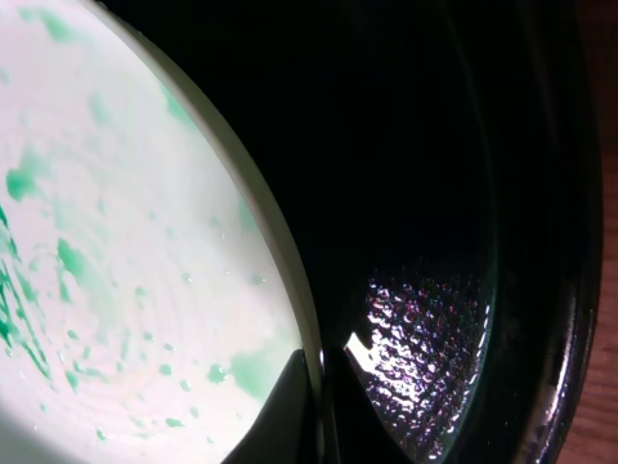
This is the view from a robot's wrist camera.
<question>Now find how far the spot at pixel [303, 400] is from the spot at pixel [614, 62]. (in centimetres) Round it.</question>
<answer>roughly 9cm</answer>
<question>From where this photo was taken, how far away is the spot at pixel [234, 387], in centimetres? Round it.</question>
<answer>Around 11cm.</answer>
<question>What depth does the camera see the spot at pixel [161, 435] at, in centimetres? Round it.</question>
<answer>The spot at pixel [161, 435] sits about 12cm away.</answer>
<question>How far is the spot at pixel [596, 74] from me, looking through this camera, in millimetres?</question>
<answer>The depth is 89mm.</answer>
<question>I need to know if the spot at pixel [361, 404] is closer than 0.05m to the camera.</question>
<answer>No</answer>
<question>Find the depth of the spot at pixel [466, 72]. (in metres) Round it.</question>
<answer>I'd estimate 0.10m.</answer>
